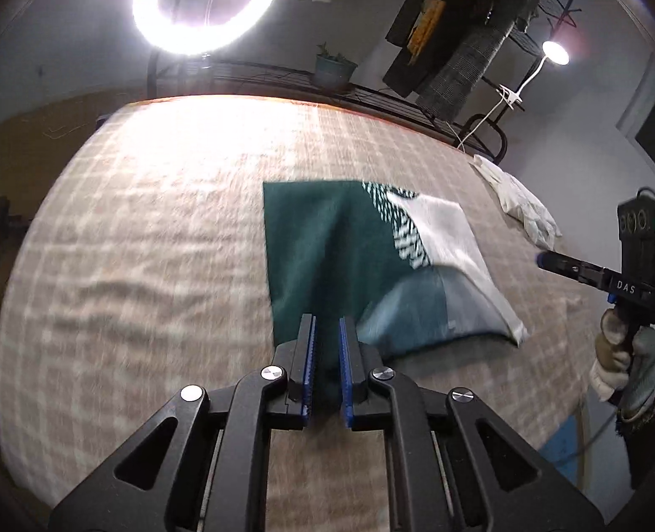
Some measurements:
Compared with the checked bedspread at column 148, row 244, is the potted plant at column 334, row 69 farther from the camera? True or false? True
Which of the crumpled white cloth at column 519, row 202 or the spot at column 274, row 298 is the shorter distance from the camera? The spot at column 274, row 298
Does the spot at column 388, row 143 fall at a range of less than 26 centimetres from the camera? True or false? False
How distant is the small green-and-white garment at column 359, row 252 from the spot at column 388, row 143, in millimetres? 333 millimetres
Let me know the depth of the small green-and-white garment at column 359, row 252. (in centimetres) 24.7 centimetres
